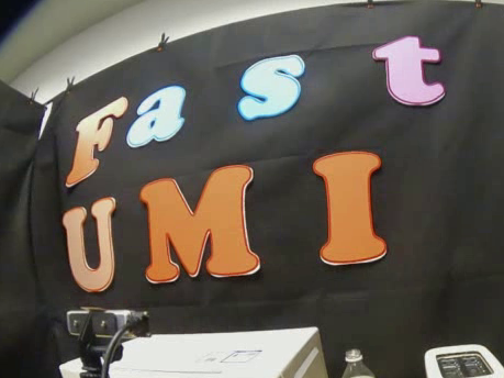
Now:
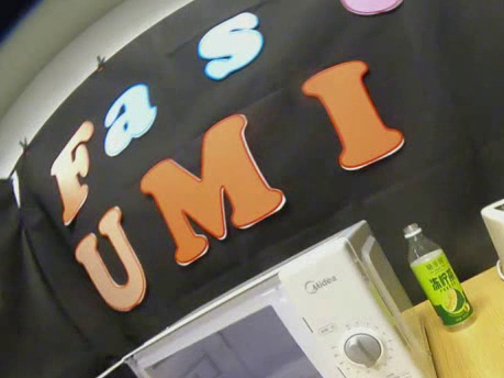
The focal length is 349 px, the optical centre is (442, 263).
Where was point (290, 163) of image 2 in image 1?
[276, 234]
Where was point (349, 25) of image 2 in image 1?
[382, 110]
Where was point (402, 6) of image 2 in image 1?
[440, 103]
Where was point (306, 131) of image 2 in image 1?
[301, 209]
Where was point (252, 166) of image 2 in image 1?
[241, 223]
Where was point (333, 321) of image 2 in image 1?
out of view
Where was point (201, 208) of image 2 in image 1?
[184, 240]
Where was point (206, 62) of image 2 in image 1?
[243, 95]
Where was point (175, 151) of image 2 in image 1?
[182, 173]
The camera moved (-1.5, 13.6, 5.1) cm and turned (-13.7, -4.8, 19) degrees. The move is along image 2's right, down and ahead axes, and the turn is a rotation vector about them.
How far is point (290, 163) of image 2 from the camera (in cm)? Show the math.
Match in image 1: (276, 234)
Lens distortion: too large to triangulate
Depth ≈ 79.1 cm
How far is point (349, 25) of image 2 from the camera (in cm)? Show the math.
Match in image 1: (382, 110)
Lens distortion: too large to triangulate
Depth ≈ 73.8 cm
